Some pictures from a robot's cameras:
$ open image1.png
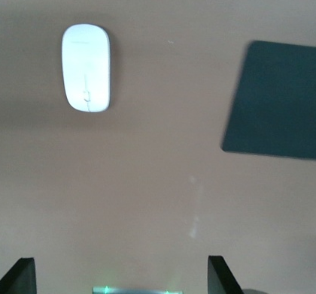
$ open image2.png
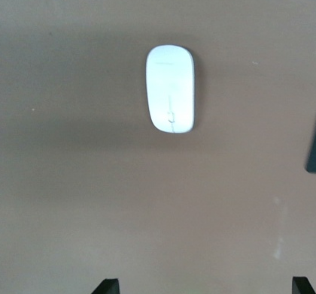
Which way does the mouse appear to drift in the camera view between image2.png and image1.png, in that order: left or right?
Left.
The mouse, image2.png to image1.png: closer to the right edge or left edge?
Left edge.
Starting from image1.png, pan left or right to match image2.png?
Left.
